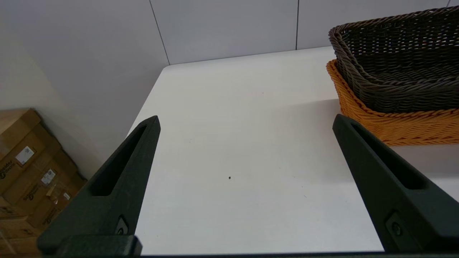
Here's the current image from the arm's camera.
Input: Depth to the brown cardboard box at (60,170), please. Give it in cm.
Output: 103.9 centimeters
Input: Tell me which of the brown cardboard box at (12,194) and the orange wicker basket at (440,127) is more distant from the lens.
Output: The brown cardboard box
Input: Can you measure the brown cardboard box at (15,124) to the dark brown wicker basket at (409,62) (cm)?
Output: 120.3 centimeters
